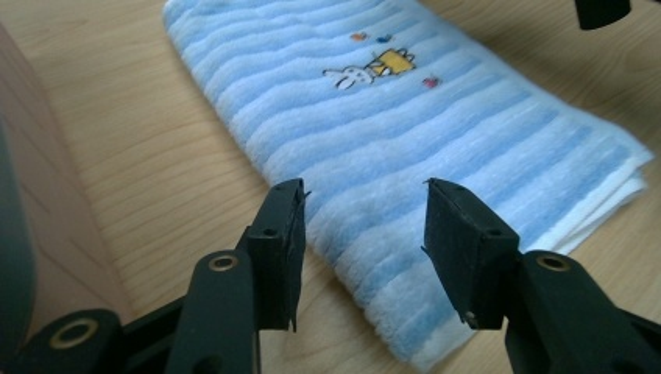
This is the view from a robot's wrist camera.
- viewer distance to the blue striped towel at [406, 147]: 161 mm
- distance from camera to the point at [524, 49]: 235 mm
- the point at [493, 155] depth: 164 mm
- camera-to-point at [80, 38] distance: 234 mm
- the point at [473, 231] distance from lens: 73 mm
